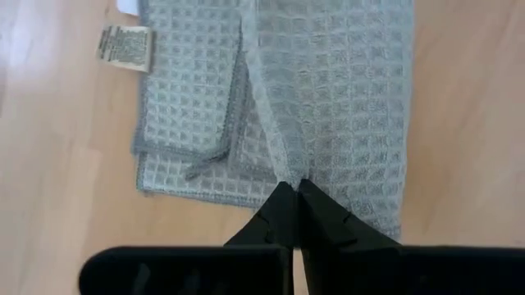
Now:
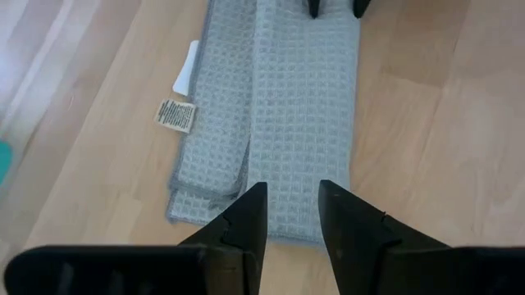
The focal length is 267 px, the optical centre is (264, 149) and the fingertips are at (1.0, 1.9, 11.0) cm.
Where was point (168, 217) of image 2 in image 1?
[141, 189]
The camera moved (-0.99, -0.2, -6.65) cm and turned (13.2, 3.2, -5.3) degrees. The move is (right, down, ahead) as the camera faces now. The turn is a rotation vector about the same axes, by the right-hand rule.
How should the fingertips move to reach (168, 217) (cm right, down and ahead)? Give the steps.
In image 1: (141, 189)
Lens distortion: small
Without the rotation = (141, 189) rotated by (-13.2, -3.2, 5.3) degrees = (108, 244)
Disparity in x = 108 - 168 = -60 px
Pixels from centre = 108 - 264 = -156 px
Depth = (focal length * move right - pixels from centre * move ahead) / disparity = (267 * (-0.99) - (-156) * (-6.65)) / (-60) = (-264.33 - 1037.4) / (-60) = -1301.73 / (-60) = 21.7 cm
Right of the camera = (x - centre x) * depth / focal length = (168 - 264) * 21.7 / 267 = -7.8 cm
Down from the camera = (y - centre y) * depth / focal length = (217 - 149) * 21.7 / 267 = 5.5 cm
Offset = (right, down, depth) - fingertips = (-7.8, 5.5, 21.7) - (1.0, 1.9, 11.0) = (-8.8, 3.6, 10.7) cm
Between the fingers? no
